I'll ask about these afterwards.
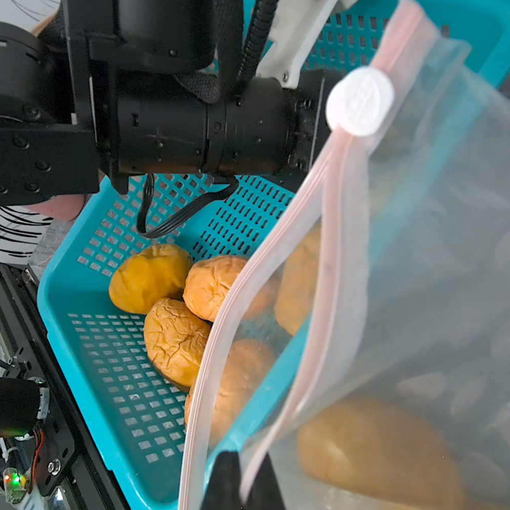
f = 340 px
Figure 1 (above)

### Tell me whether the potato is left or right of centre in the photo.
left

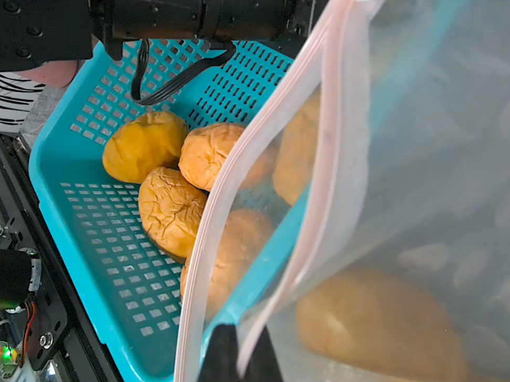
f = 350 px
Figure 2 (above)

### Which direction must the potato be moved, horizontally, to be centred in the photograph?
right

